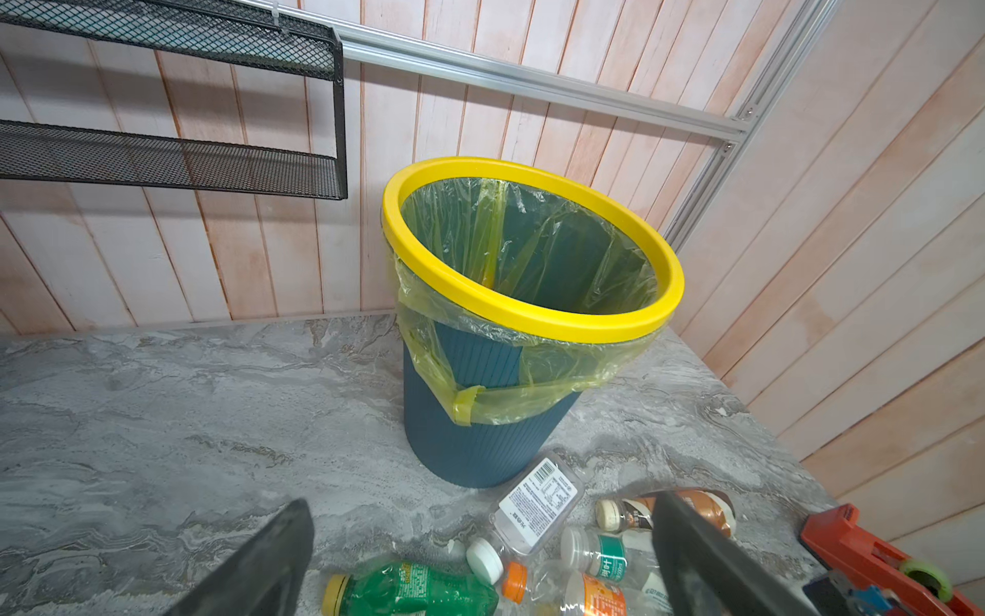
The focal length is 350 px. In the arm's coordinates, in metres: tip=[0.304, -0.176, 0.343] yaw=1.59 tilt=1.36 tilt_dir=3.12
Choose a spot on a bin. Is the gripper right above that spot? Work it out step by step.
Bin: pixel (533, 315)
Spot straight below the gripper: below the image
Offset right in the image ≈ 0.040 m
Offset up in the image ≈ 0.128 m
Image right, in the arm's axes = (cos(yaw), sin(yaw)) = (cos(1.59), sin(1.59)) = (-0.019, 1.000)
Image up, in the arm's axes = (-sin(yaw), cos(yaw)) = (-1.000, -0.019)
Move = offset right × image right + offset up × image up = 0.040 × (-0.019, 1.000) + 0.128 × (-1.000, -0.019) = (-0.129, 0.038) m
Goal = tip + move = (0.304, -0.176) + (-0.129, 0.038) = (0.175, -0.138) m
Length of the move = √((-0.129)² + 0.038²) = 0.134 m
Lined up (within 0.02 m)? 0.134 ≥ 0.02, so no
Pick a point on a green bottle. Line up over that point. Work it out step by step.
Green bottle: pixel (421, 589)
Spot straight below the gripper: below the image
Offset right in the image ≈ 0.005 m
Offset up in the image ≈ 0.065 m
Image right, in the arm's axes = (cos(yaw), sin(yaw)) = (cos(1.59), sin(1.59)) = (-0.019, 1.000)
Image up, in the arm's axes = (-sin(yaw), cos(yaw)) = (-1.000, -0.019)
Move = offset right × image right + offset up × image up = 0.005 × (-0.019, 1.000) + 0.065 × (-1.000, -0.019) = (-0.065, 0.004) m
Goal = tip + move = (0.304, -0.176) + (-0.065, 0.004) = (0.239, -0.172) m
Length of the move = √((-0.065)² + 0.004²) = 0.065 m
Lined up before the move (within 0.02 m)? 0.065 ≥ 0.02, so no
